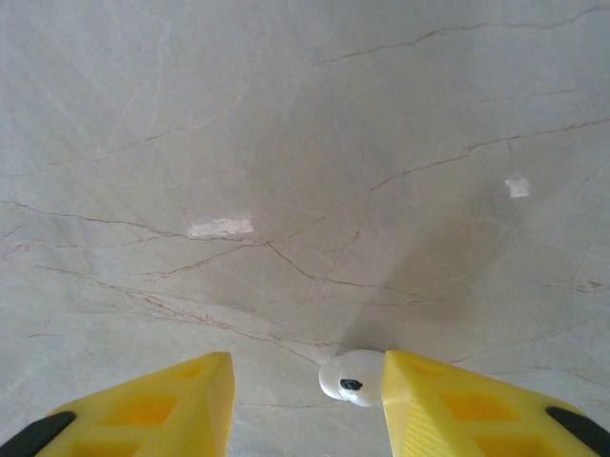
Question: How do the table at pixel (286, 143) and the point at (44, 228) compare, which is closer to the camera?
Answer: The closer one is the table at pixel (286, 143).

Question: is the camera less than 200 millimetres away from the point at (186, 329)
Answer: yes

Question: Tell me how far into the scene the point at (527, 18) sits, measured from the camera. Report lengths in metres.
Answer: Around 0.063 metres.

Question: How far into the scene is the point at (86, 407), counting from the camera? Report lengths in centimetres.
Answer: Depth: 6.6 centimetres.

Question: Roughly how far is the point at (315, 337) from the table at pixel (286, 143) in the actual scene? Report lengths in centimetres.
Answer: About 6.1 centimetres apart.

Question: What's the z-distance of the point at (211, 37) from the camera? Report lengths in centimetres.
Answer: The camera is 7.5 centimetres from the point at (211, 37).

